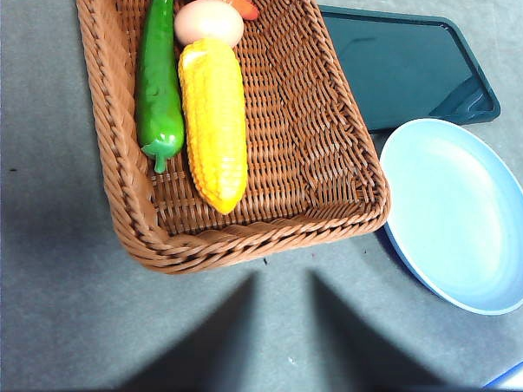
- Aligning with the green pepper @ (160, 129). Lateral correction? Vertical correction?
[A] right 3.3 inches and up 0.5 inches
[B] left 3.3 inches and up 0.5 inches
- B
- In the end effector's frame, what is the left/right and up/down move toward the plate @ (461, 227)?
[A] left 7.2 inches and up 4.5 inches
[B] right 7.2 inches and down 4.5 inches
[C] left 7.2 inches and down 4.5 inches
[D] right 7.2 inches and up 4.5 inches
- B
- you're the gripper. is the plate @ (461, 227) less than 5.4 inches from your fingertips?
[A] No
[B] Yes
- A
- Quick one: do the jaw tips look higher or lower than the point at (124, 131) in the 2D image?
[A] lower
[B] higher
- A
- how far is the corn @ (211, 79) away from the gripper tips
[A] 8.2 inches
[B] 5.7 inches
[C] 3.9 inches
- A
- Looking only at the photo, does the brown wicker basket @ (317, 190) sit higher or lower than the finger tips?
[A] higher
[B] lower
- A
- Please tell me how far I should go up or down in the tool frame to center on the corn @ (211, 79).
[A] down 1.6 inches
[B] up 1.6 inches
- B
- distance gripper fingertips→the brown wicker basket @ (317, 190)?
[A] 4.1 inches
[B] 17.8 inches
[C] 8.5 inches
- C
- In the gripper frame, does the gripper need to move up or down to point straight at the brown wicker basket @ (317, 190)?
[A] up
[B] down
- B
